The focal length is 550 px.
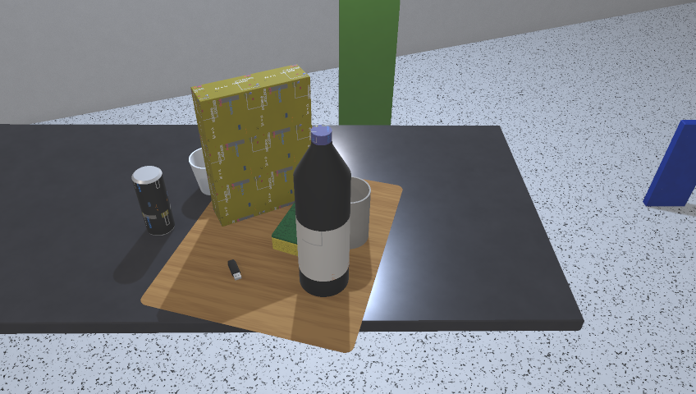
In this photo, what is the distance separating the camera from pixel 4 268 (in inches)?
38.69

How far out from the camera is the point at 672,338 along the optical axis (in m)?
1.976

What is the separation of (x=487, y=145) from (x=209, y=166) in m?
0.670

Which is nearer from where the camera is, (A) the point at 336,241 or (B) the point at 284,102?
(A) the point at 336,241

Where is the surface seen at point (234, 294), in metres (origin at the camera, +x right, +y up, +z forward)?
(-0.197, -0.168, 0.945)

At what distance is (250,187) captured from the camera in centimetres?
105.3

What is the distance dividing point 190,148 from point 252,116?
37.9 cm

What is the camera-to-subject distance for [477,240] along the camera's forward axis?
1059 mm

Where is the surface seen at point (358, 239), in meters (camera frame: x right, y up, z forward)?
(0.019, -0.079, 1.024)

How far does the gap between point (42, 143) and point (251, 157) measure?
613mm

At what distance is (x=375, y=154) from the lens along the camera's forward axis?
1.275 metres

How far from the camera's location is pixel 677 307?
2.087 meters

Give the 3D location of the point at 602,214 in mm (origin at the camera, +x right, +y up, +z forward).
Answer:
(1161, -81, 2498)

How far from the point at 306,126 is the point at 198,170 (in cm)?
24.5

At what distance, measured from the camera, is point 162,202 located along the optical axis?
1.010m

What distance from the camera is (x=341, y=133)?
1.343m

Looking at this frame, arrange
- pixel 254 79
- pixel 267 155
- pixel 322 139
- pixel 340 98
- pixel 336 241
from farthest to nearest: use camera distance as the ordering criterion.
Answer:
pixel 340 98 > pixel 267 155 > pixel 254 79 > pixel 336 241 > pixel 322 139

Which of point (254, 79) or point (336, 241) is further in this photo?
point (254, 79)

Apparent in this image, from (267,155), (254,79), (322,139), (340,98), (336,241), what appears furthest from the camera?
(340,98)

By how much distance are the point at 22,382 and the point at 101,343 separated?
10.10 inches

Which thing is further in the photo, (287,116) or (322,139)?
(287,116)

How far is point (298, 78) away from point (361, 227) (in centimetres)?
29.3

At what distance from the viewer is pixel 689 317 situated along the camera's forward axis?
6.731 ft
